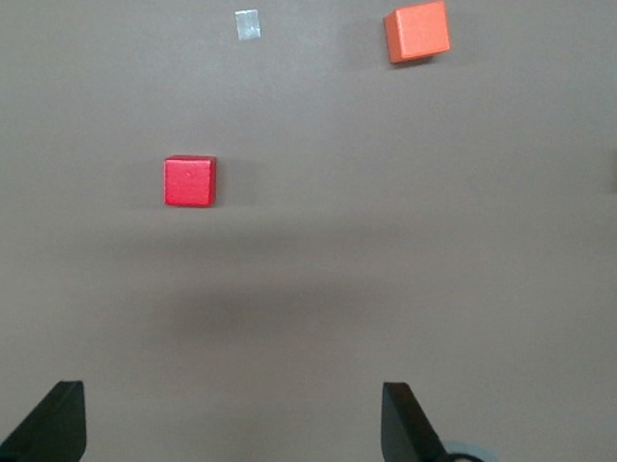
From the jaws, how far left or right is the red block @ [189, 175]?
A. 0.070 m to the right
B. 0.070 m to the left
B
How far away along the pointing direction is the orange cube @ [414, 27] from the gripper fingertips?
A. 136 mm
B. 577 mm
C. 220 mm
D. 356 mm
D
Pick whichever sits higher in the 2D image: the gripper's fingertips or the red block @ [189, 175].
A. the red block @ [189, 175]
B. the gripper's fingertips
A
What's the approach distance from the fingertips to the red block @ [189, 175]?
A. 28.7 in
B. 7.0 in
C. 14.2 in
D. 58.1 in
C
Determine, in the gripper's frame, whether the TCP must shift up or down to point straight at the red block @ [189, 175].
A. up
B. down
A
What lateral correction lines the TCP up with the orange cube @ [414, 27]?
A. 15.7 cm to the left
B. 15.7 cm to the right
B
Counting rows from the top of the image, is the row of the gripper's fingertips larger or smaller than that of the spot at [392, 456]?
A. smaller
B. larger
A
